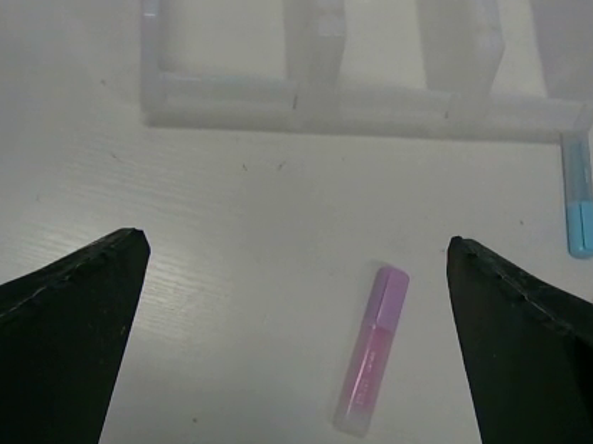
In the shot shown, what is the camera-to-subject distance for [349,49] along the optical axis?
0.447 meters

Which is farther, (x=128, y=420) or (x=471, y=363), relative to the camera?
(x=128, y=420)

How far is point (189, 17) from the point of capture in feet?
1.373

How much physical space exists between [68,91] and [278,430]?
272 mm

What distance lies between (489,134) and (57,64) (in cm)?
34.3

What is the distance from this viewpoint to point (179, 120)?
404 millimetres

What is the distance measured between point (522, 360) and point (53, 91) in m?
0.375

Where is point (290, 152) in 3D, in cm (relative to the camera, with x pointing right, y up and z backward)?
(-0.4, 5.2, -42.0)

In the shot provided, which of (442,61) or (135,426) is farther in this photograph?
(442,61)

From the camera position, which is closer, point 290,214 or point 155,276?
point 155,276

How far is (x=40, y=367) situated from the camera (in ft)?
0.322

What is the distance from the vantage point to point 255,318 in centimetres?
39.0

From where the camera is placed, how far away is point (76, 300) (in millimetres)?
112

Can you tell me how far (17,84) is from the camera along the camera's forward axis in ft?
1.254

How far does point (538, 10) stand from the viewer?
48.8 centimetres

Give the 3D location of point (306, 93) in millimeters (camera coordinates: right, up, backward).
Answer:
(7, 90, -384)

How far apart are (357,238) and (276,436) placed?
0.147 m

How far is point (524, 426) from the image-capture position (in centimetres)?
9.7

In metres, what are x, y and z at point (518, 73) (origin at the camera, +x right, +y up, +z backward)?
(0.194, 0.130, -0.472)

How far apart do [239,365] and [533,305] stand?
1.013 ft

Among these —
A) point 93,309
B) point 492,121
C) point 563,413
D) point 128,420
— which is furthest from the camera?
point 492,121

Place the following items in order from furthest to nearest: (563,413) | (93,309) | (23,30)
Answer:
(23,30) → (93,309) → (563,413)

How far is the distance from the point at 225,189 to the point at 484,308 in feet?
0.990
